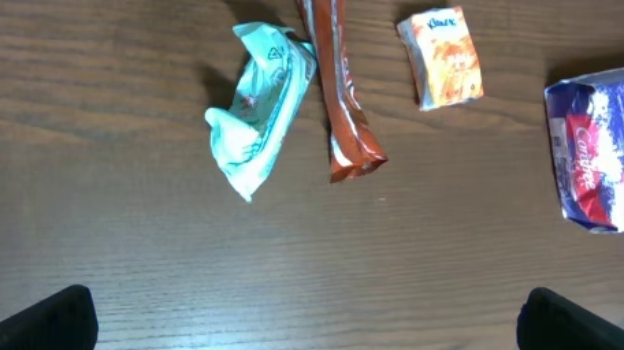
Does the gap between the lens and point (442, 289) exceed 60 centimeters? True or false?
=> False
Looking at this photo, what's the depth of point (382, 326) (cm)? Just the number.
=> 36.2
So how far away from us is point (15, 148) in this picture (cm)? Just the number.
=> 28.6
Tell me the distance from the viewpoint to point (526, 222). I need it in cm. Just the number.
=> 40.1
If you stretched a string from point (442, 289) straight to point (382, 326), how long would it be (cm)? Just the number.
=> 6.1
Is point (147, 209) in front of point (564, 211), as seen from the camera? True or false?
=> True
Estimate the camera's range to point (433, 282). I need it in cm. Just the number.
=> 37.5
